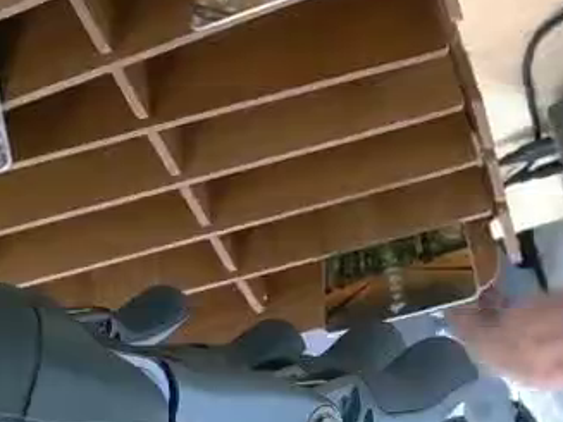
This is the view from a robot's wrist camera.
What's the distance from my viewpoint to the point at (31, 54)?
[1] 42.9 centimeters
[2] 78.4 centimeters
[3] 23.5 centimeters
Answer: [3] 23.5 centimeters
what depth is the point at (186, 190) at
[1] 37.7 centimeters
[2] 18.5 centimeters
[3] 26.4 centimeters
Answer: [3] 26.4 centimeters
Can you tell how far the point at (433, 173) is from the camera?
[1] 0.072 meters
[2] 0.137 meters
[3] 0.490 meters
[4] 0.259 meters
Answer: [4] 0.259 meters
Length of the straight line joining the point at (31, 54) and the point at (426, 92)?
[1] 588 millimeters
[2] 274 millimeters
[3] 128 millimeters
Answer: [3] 128 millimeters
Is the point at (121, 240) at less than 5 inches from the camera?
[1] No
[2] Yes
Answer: [1] No
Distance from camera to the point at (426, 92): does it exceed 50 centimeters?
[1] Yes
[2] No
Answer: [2] No
